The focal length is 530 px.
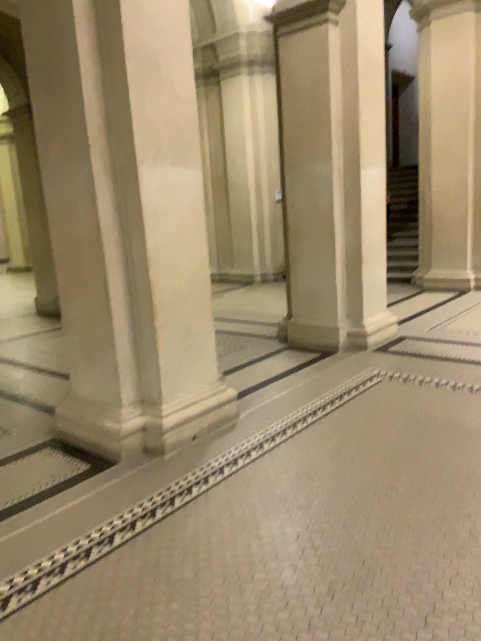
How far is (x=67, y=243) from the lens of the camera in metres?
3.27

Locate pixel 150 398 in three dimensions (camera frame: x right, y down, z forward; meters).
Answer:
(-0.57, 0.54, 3.38)

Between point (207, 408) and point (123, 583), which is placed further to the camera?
point (207, 408)

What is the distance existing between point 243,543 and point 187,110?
2.46 meters

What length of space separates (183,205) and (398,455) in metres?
1.98

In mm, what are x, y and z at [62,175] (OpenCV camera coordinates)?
(-1070, -836, 3213)

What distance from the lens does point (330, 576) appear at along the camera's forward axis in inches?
83.0

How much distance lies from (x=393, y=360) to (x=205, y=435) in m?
2.20

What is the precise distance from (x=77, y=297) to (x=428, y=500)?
2.27 meters

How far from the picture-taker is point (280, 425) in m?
3.62

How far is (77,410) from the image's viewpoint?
347 centimetres

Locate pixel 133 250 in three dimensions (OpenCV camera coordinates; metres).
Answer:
(-0.64, -0.38, 3.20)

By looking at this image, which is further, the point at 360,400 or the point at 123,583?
the point at 360,400

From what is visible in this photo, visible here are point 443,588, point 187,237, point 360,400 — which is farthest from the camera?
point 360,400

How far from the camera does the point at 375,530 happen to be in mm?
2383

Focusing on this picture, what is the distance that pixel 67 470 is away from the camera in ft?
10.5

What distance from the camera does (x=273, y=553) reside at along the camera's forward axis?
2277 millimetres

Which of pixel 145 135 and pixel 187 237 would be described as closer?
pixel 145 135

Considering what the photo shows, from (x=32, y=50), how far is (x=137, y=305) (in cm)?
164

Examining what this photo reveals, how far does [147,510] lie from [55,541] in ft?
1.48

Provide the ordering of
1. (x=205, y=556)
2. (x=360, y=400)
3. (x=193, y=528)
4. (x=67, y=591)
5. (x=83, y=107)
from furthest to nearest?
(x=360, y=400), (x=83, y=107), (x=193, y=528), (x=205, y=556), (x=67, y=591)

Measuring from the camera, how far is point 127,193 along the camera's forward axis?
3.11 m

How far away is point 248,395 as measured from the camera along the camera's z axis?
4250mm
